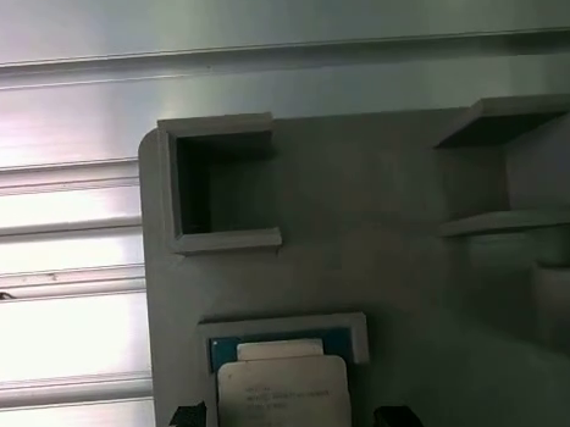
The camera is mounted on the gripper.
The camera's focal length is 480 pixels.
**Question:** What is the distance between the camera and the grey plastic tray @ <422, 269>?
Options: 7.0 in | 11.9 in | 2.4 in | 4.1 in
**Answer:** 7.0 in

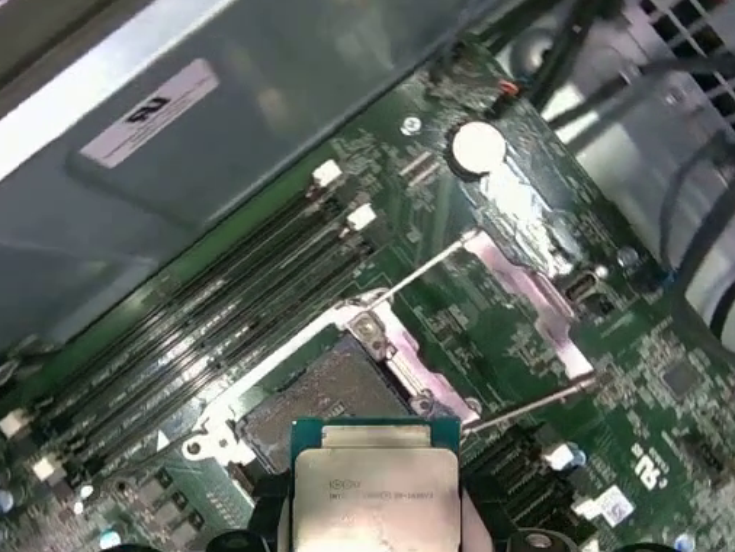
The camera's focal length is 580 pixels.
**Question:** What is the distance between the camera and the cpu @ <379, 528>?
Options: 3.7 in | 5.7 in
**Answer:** 5.7 in

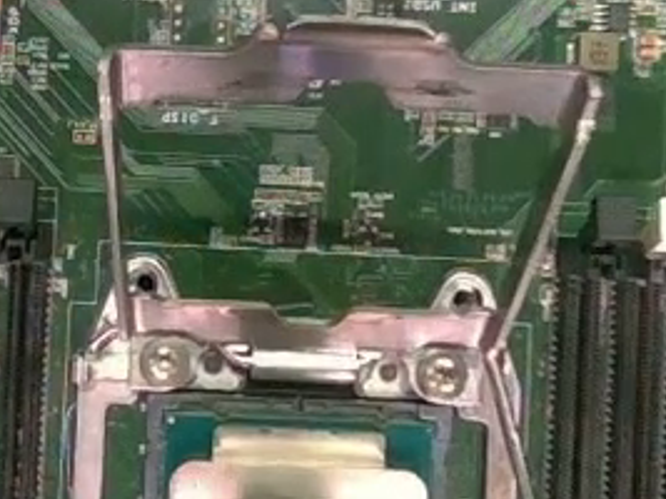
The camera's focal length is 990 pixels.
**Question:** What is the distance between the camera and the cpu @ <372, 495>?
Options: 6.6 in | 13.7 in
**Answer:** 6.6 in

